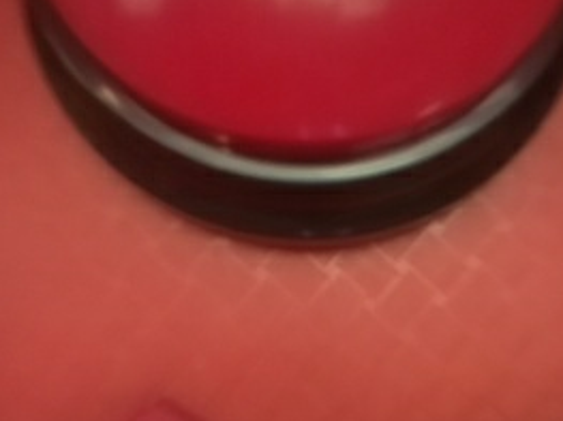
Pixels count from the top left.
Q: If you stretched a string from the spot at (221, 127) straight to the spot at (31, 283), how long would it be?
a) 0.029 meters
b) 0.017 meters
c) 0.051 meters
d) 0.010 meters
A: c)
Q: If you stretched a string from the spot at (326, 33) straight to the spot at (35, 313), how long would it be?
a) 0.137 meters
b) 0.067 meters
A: b)
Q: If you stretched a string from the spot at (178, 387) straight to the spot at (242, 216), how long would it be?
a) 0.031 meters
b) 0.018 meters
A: a)
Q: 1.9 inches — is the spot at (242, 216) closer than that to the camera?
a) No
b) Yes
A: a)
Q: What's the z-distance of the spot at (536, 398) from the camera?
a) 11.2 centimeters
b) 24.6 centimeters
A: a)
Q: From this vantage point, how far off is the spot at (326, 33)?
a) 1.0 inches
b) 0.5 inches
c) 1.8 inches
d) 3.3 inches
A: d)
